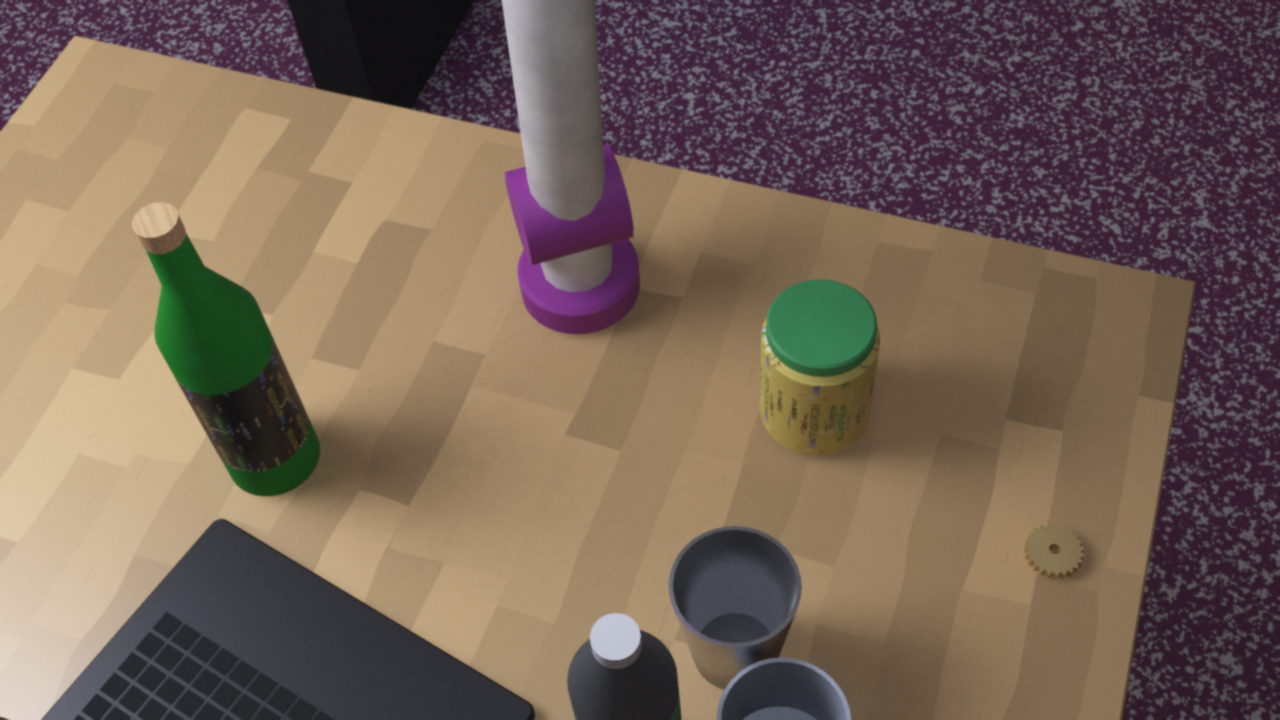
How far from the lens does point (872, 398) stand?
1176mm

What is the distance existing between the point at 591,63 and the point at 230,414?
1.217 feet

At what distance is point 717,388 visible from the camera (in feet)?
4.037

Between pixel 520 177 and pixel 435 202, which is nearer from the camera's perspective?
pixel 520 177

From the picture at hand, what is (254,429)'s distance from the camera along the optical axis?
1.117 meters

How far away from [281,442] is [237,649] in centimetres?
15.9

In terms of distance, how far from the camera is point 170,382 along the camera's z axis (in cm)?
126.5

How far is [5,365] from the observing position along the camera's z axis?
4.216ft

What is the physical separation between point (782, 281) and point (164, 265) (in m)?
0.534

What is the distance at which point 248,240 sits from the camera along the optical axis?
4.429 ft

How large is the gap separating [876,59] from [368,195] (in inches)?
48.06

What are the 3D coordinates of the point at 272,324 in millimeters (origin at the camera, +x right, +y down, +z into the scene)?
(-320, -31, 1294)

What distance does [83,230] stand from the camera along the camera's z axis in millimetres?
1368

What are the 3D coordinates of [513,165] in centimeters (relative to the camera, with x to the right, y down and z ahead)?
(-11.8, -18.1, 138.4)

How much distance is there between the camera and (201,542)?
3.811ft

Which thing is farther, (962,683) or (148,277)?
(148,277)

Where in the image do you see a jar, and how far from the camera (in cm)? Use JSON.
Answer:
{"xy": [818, 366], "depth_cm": 108.7}

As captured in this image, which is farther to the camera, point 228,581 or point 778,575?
point 228,581
